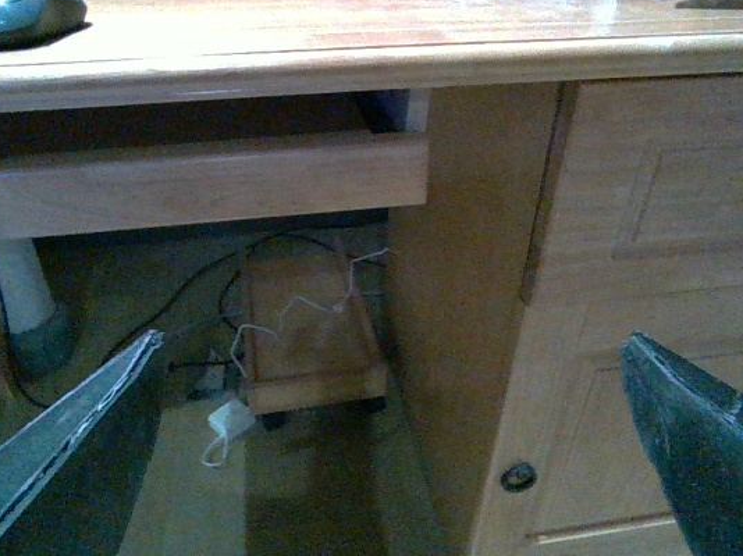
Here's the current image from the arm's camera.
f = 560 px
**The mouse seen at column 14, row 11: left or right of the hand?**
The side of the gripper that the mouse seen at column 14, row 11 is on is the left.

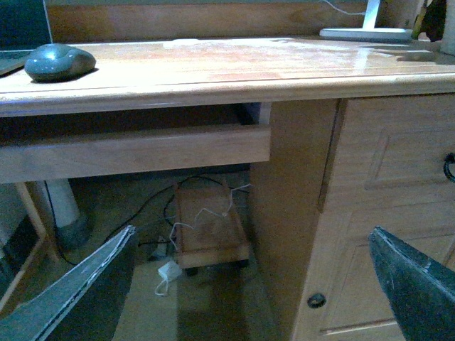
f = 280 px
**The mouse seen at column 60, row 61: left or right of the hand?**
The side of the gripper that the mouse seen at column 60, row 61 is on is the left.

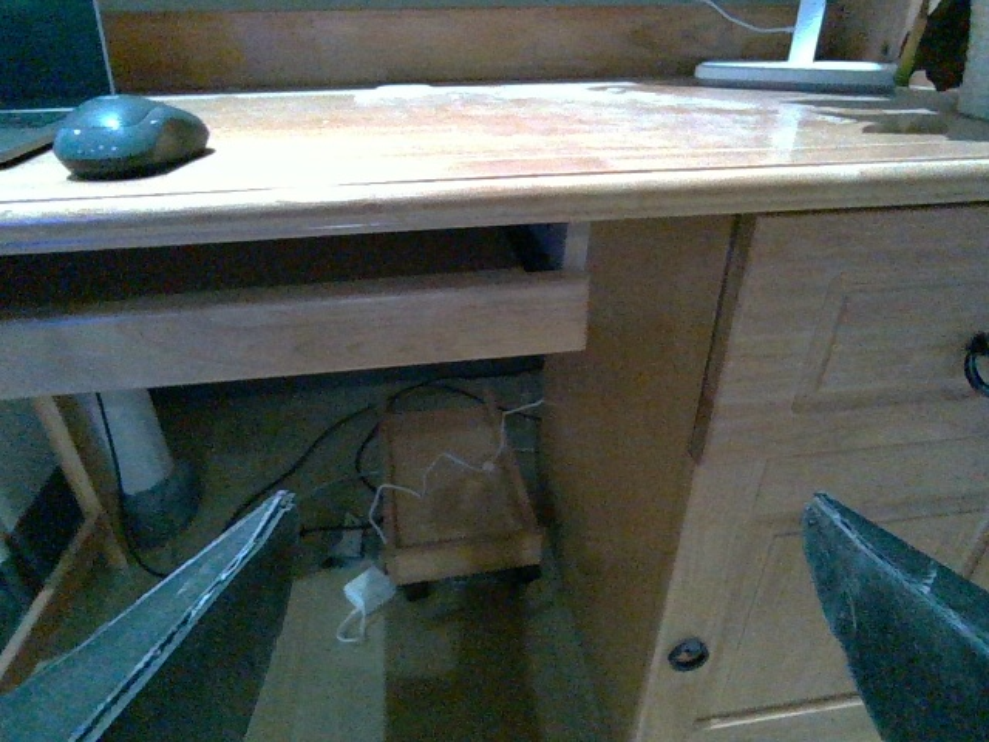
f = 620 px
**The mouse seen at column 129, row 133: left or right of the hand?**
The side of the gripper that the mouse seen at column 129, row 133 is on is the left.

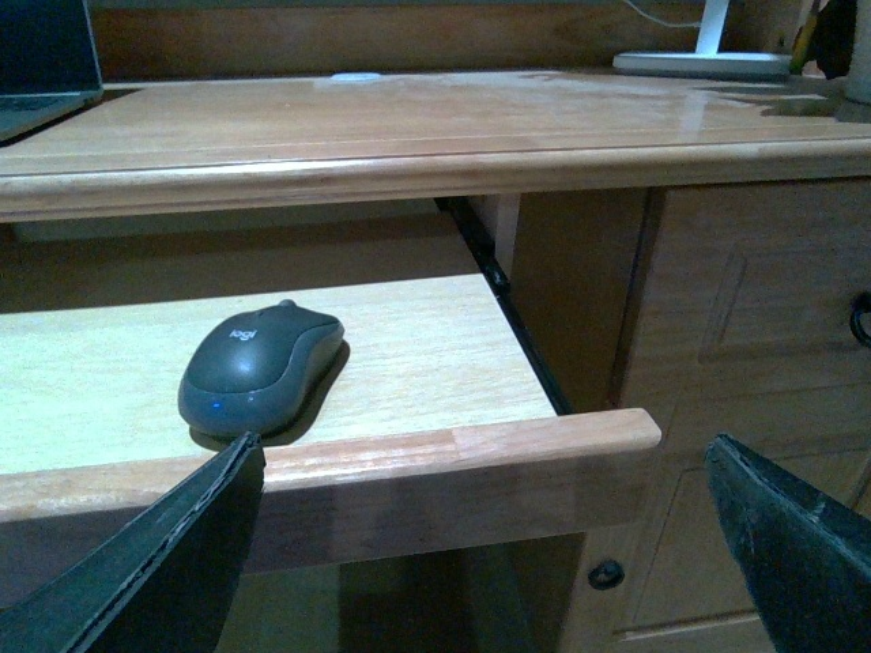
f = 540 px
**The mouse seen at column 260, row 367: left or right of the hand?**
The side of the gripper that the mouse seen at column 260, row 367 is on is the left.

